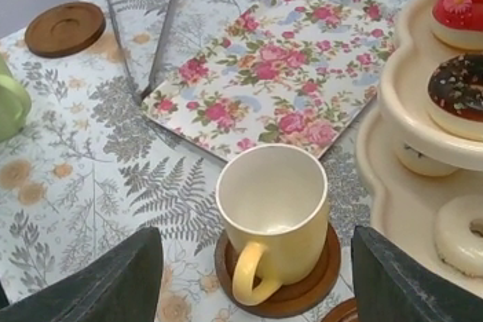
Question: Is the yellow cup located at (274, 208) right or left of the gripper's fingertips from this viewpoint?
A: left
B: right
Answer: B

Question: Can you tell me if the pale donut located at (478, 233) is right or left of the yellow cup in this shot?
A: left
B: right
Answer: B

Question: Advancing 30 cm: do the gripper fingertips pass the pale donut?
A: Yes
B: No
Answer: A

